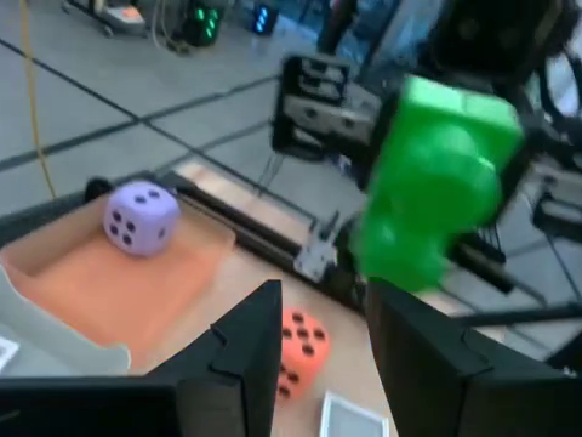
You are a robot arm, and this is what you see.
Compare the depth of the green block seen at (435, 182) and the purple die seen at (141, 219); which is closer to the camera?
the green block
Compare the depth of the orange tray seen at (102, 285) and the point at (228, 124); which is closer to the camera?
the orange tray seen at (102, 285)
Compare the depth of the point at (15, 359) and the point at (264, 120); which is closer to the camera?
the point at (15, 359)
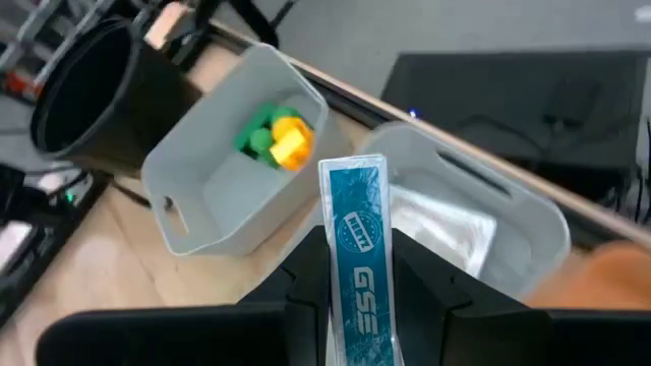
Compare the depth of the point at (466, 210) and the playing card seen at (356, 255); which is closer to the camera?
the playing card seen at (356, 255)
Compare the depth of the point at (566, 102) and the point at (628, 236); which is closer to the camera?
the point at (628, 236)
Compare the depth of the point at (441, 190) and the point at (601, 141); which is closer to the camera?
the point at (441, 190)
